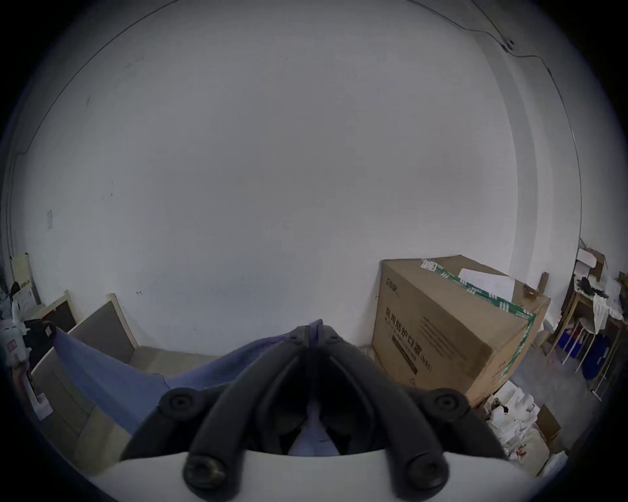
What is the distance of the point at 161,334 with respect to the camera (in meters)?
0.763

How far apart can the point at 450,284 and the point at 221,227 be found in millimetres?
898

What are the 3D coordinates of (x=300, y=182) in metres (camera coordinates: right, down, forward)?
(-0.053, -0.260, 0.674)

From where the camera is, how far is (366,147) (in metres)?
0.662

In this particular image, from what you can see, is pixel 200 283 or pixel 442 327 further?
pixel 200 283

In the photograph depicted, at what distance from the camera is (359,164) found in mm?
678

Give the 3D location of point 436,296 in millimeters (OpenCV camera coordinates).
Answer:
(379, 139, 482)

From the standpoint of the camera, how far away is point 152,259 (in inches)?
26.04

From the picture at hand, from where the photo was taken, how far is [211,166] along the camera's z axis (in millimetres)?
607

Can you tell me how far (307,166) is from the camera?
2.165 ft

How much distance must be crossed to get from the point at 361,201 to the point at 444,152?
1.776 feet

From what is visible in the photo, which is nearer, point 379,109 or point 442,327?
point 442,327

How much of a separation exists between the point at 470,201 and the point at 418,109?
1.894ft

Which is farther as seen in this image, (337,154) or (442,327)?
(337,154)

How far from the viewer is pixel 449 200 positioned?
765 mm

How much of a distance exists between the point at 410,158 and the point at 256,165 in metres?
0.655

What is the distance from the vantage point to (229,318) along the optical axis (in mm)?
783

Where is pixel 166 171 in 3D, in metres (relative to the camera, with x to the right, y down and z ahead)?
(-0.627, -0.338, 0.577)

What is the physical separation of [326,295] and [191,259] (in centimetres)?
62.0

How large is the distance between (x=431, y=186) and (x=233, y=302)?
1067mm

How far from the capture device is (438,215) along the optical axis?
30.66 inches
